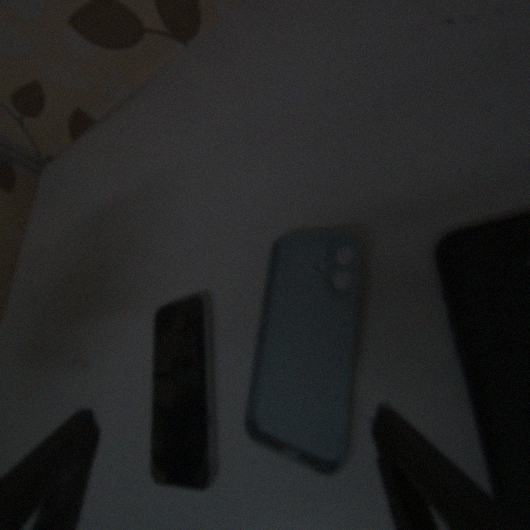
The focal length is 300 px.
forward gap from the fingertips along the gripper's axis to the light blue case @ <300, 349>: 11 cm
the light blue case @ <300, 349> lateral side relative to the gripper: right
